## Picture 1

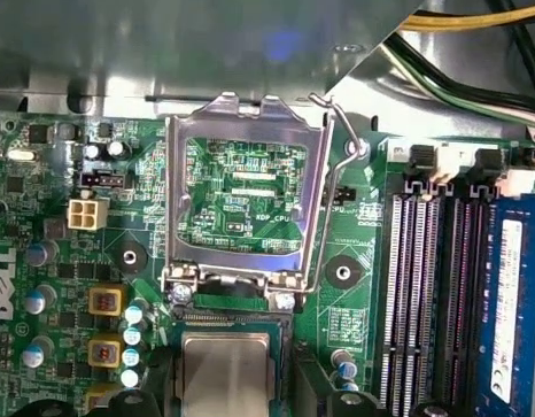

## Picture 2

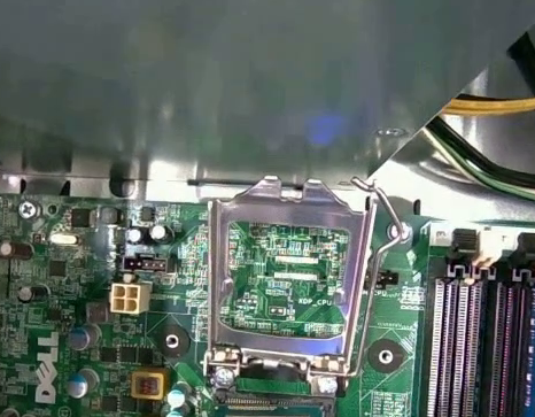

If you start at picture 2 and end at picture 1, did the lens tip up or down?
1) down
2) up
1
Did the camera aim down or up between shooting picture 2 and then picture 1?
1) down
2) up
1
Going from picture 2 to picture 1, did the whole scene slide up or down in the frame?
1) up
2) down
1
